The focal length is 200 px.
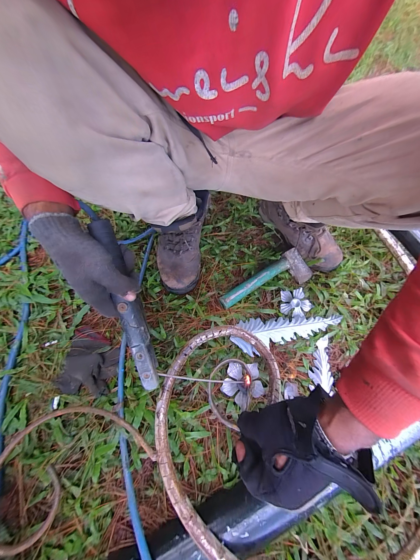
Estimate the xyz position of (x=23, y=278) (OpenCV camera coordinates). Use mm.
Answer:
(-437, -4, 481)

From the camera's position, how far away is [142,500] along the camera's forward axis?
1.116 ft

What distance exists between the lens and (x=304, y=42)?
0.502 ft

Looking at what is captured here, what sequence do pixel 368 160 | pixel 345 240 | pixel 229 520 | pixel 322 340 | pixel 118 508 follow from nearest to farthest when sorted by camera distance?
pixel 368 160, pixel 229 520, pixel 118 508, pixel 322 340, pixel 345 240

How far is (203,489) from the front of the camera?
35.4 cm

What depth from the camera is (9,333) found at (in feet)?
1.437

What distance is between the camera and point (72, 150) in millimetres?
176

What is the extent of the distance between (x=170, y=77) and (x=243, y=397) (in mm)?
449

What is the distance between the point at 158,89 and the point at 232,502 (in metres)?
0.540

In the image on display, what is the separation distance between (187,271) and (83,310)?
0.245 meters

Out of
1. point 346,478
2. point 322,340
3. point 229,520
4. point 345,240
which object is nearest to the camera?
point 346,478

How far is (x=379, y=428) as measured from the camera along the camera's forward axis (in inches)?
6.61

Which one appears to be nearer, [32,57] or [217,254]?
[32,57]

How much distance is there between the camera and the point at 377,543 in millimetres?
329

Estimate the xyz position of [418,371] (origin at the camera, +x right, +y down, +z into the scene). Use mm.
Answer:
(156, 68, 153)

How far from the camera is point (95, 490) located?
34.0 centimetres

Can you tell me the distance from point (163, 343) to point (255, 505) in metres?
0.300

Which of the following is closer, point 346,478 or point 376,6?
point 376,6

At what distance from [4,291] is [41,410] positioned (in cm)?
28.2

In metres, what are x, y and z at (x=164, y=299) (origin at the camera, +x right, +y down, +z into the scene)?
(-0.110, 0.046, 0.492)

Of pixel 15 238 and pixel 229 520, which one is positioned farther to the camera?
pixel 15 238

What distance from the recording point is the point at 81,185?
0.688ft

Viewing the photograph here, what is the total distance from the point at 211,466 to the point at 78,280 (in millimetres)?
387
